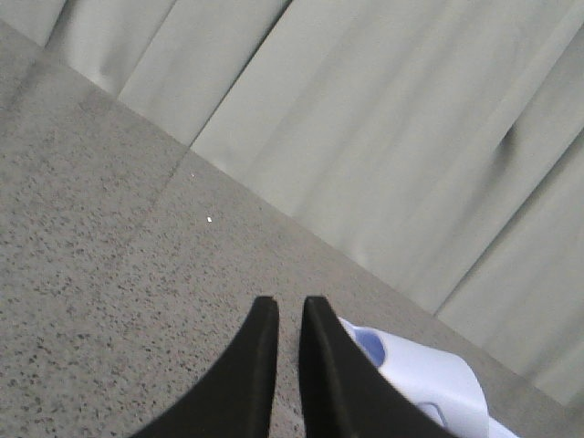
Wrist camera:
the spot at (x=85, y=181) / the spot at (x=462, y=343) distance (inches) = 21.3
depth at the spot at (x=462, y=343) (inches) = 25.4
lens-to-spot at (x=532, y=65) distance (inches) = 23.1
